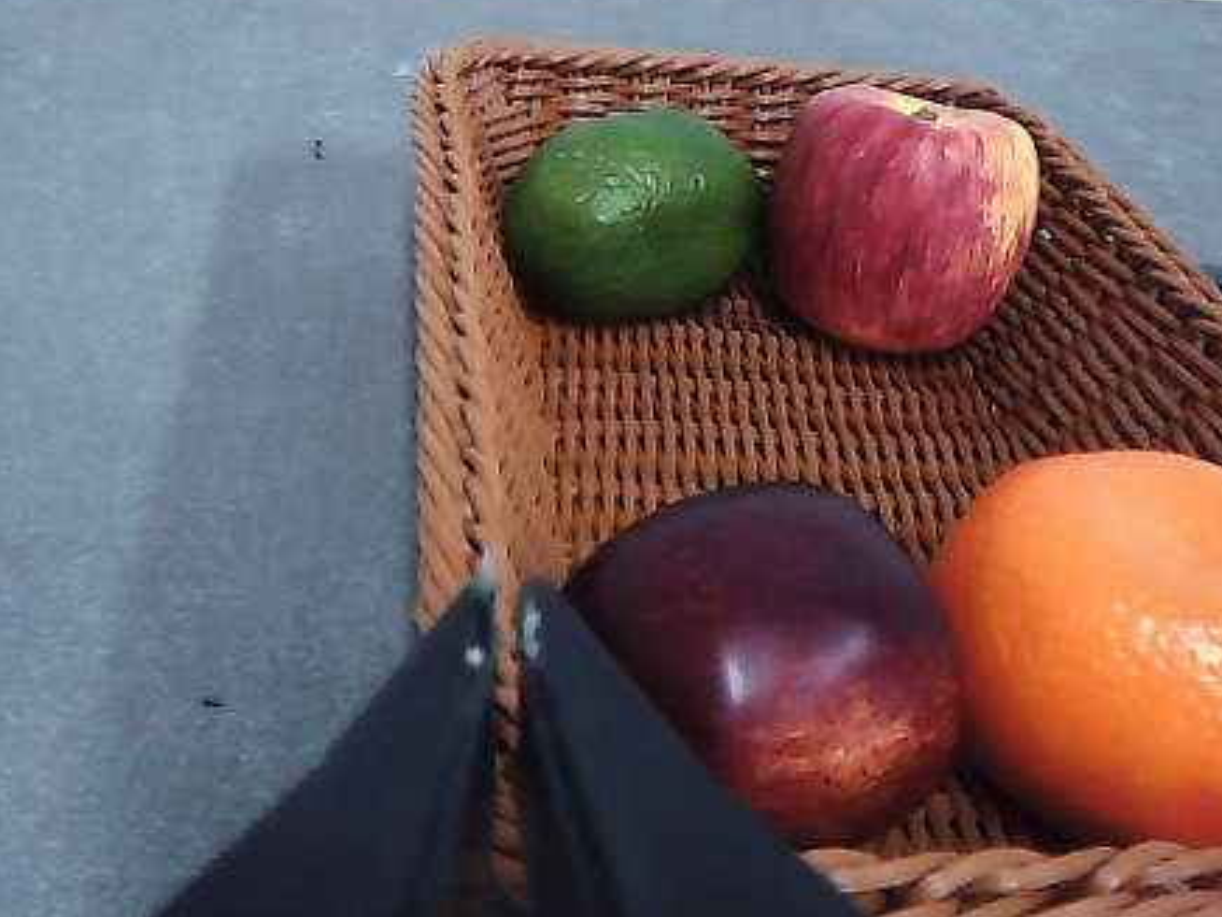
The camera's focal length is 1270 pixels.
Q1. How wide do my fingers need to spread to hold the red apple at pixel (903,203)?
A) 2.7 inches
B) 1.4 inches
A1. A

Q2. I'm about to grab the green fruit at pixel (634,206). How wide is it?
A) 1.0 inches
B) 1.7 inches
C) 2.8 inches
D) 4.7 inches
A2. C

Q3. Find the distance between the red apple at pixel (903,203) and the basket at pixel (559,427).
A) 4.2 inches
B) 2.6 inches
C) 6.8 inches
A3. A

